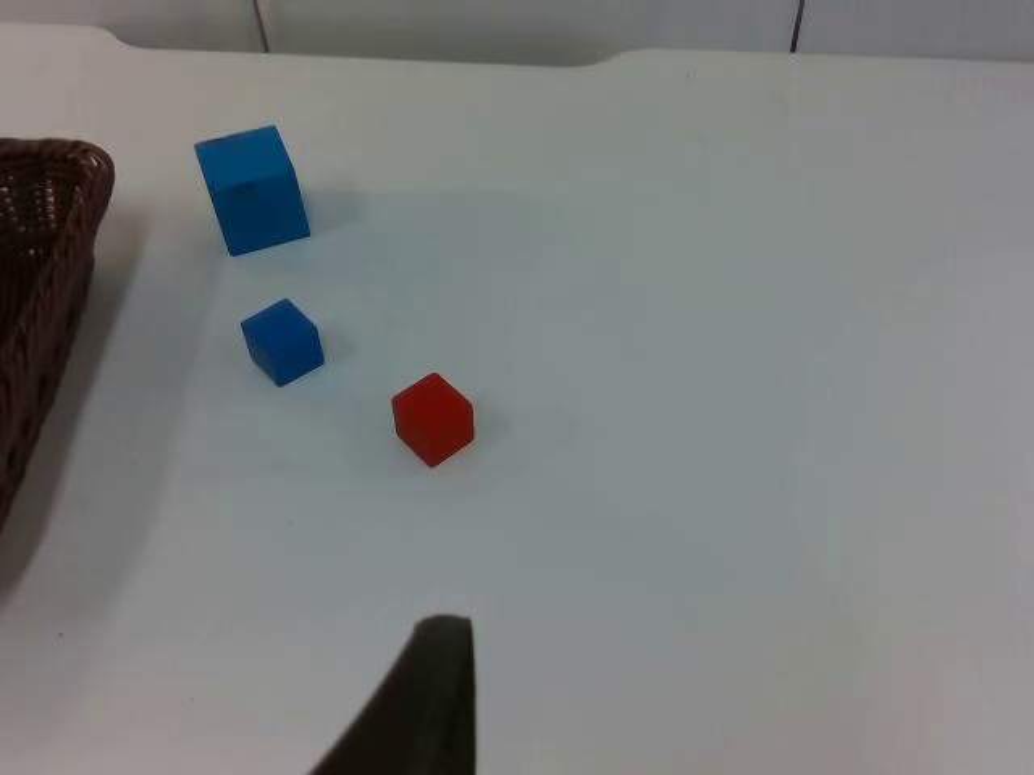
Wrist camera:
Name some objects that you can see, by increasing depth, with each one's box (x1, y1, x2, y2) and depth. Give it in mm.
- red cube: [391, 373, 475, 467]; 474 mm
- blue cube: [241, 299, 325, 386]; 511 mm
- brown wicker basket: [0, 139, 115, 530]; 550 mm
- blue cube: [195, 126, 310, 255]; 564 mm

